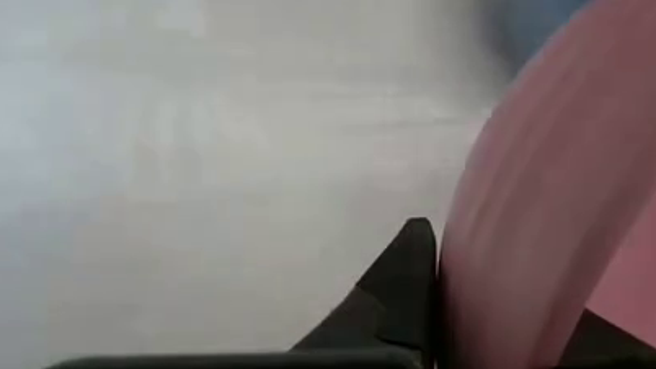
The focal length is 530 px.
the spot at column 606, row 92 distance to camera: 62 mm.
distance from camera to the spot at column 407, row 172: 394 mm.
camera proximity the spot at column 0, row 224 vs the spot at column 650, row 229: The spot at column 650, row 229.
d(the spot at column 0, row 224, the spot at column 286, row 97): 159 mm.
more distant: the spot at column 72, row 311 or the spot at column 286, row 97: The spot at column 286, row 97.
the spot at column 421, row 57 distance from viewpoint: 414 mm.
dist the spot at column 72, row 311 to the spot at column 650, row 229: 229 mm.
